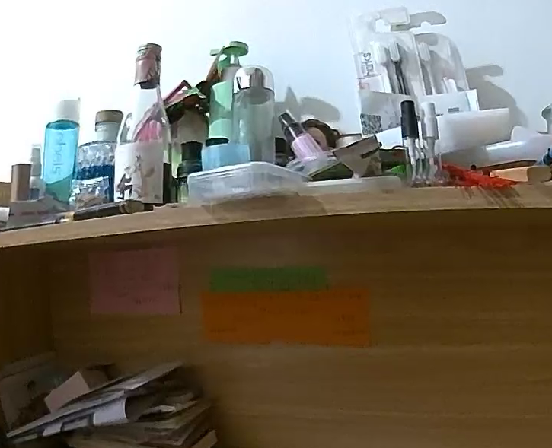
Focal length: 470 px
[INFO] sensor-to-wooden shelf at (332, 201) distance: 31.0 cm
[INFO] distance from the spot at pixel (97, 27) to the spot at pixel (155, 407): 58.6 cm
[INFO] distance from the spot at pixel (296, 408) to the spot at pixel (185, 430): 13.6 cm
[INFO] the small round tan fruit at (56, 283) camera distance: not found
